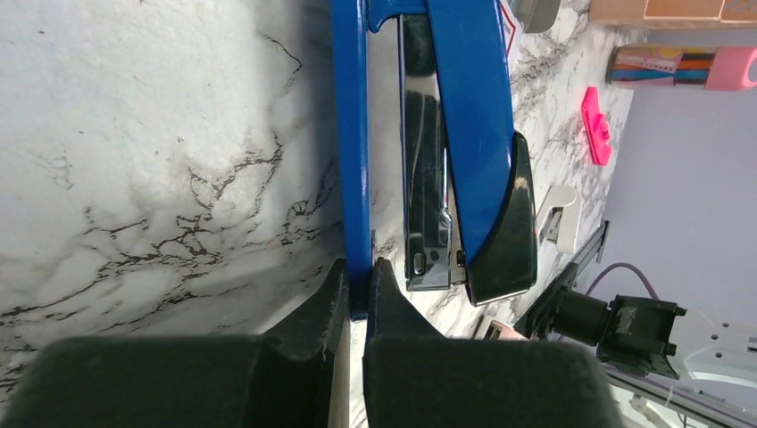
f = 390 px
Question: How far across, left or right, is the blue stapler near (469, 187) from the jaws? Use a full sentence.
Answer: The arm's lateral step to align the jaws with the blue stapler near (469, 187) is 3.4 cm right.

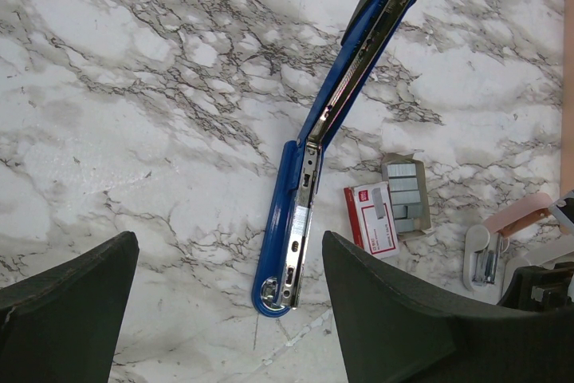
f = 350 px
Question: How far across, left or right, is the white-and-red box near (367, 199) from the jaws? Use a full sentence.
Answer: The arm's lateral step to align the jaws with the white-and-red box near (367, 199) is 11.9 cm right.

